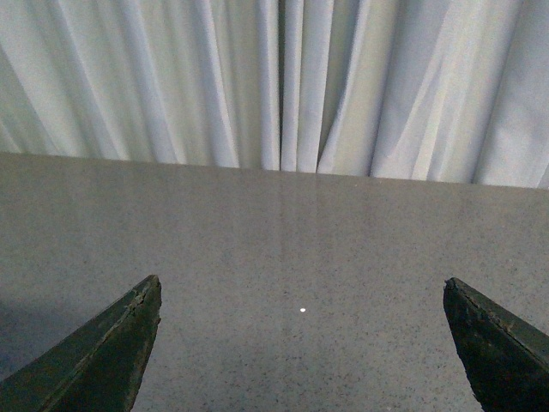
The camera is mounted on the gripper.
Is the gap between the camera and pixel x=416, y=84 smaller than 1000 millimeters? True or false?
true

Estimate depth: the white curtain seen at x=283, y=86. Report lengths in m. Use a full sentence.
Relative to the camera, the white curtain seen at x=283, y=86 sits at a depth of 0.582 meters.

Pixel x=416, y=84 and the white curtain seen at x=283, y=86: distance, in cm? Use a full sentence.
The Euclidean distance from pixel x=416, y=84 to the white curtain seen at x=283, y=86 measures 21.2 centimeters.

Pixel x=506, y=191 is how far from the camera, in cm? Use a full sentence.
Looking through the camera, pixel x=506, y=191 is about 57.3 centimeters away.

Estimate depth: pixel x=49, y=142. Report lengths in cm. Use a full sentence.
From where the picture was taken, pixel x=49, y=142 is about 76.1 centimeters away.

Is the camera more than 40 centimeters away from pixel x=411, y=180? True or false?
true

